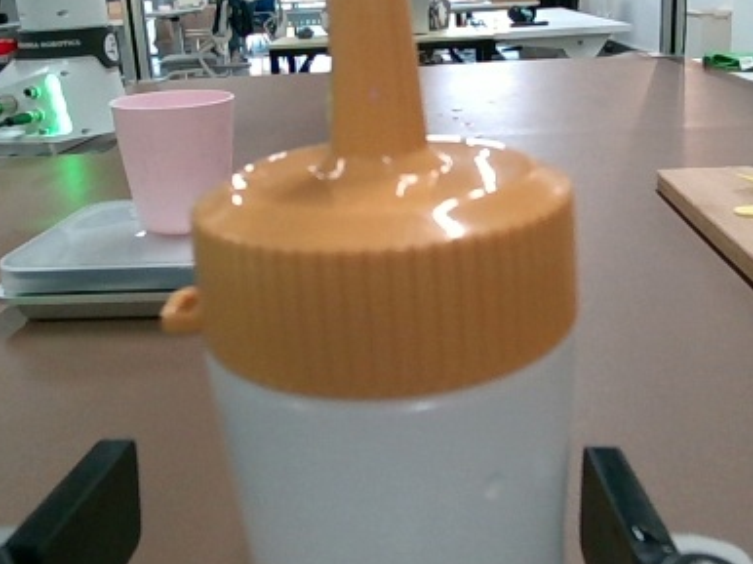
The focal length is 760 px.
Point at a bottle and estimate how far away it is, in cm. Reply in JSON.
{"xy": [393, 391], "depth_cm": 8.5}
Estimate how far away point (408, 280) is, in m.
0.082
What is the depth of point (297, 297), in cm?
8.5
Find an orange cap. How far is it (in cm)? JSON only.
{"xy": [379, 264], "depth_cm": 8.2}
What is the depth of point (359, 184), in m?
0.091
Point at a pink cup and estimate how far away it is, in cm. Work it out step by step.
Location: (174, 133)
Opposite edges: (123, 161), (231, 161)
Size in the image = 231 − 123 = 108 px
Physical size ≈ 6.4 cm
Distance from the camera = focal length × physical size ÷ size in the image = 760 × 6.4 ÷ 108 = 45.0 cm
